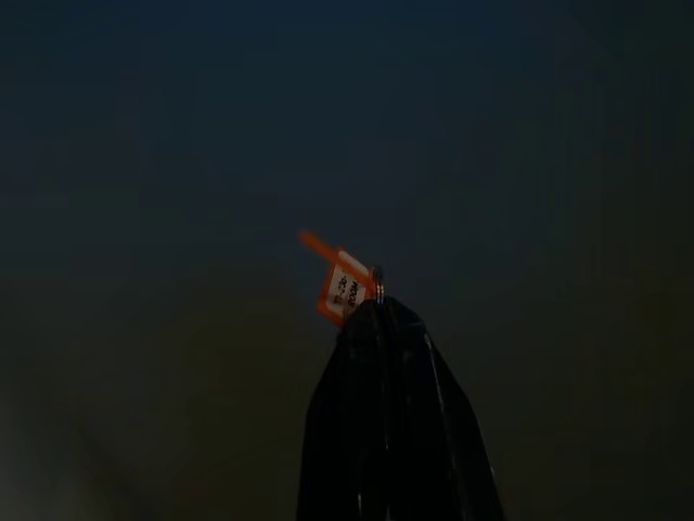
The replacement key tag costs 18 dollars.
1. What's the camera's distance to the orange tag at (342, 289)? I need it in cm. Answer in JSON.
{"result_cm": 12.7}
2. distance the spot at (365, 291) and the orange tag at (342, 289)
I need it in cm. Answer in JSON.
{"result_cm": 0.7}
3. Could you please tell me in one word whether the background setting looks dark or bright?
Dark
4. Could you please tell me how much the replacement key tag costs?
The replacement key tag costs 18 dollars.
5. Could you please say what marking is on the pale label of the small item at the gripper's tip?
Dark handwritten-looking characters
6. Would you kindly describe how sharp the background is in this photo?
The background is very blurry and out of focus.
